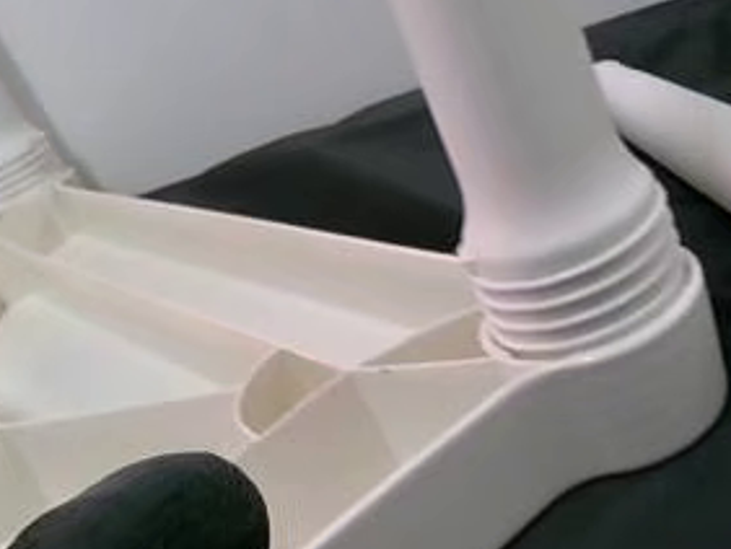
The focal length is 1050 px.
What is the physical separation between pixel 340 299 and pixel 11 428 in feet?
0.314

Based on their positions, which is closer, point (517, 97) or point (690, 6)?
point (517, 97)

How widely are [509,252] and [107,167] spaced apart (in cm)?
40.7

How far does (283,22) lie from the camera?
1.733 feet

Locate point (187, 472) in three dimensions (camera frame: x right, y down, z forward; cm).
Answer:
(-1.5, 1.8, 9.3)

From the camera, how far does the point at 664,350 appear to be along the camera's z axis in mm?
202

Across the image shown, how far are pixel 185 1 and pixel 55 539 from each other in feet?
1.594

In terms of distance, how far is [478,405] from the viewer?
0.649 ft

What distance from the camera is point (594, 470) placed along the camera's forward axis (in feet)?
0.684

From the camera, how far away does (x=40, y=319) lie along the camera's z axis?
415 millimetres

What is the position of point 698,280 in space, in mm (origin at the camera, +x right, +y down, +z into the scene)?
(68, 1, 209)

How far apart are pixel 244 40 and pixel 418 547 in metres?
0.388

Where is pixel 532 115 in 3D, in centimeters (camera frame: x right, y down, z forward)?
(3.1, -2.9, 19.4)

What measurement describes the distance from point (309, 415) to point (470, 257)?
5.0 centimetres

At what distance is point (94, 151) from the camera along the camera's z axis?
571 millimetres

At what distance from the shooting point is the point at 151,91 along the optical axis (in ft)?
1.817

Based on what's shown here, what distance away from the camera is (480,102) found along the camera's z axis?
0.636 ft

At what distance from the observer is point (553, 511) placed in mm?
207

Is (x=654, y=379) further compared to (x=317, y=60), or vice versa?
(x=317, y=60)

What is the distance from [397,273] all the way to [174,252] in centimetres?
15.9
